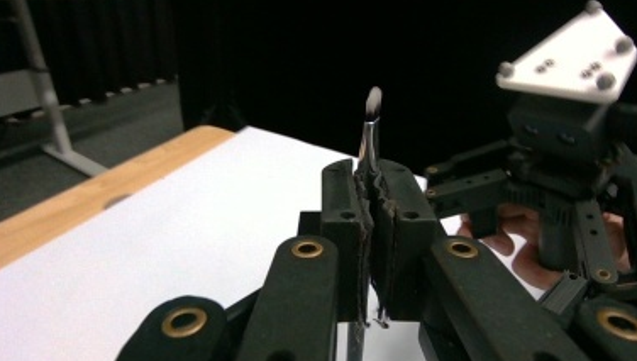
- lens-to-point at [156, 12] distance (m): 2.2
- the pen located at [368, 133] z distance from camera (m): 0.1
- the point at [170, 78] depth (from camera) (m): 2.5
